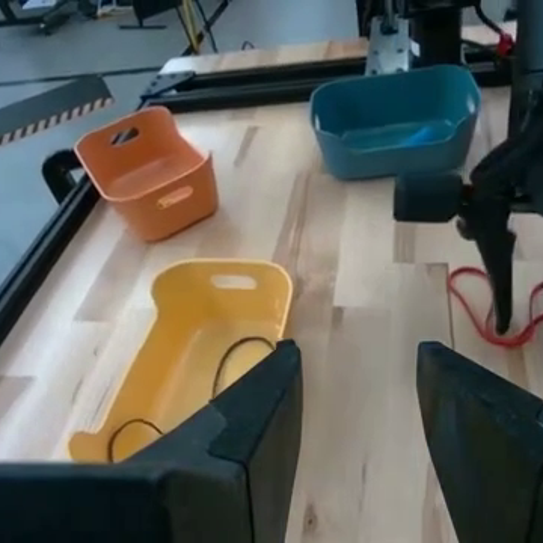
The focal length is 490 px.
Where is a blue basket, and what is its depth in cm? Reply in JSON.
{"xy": [395, 116], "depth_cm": 51.4}
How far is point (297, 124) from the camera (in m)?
0.567
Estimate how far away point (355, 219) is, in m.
0.437
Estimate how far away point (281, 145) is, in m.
0.542
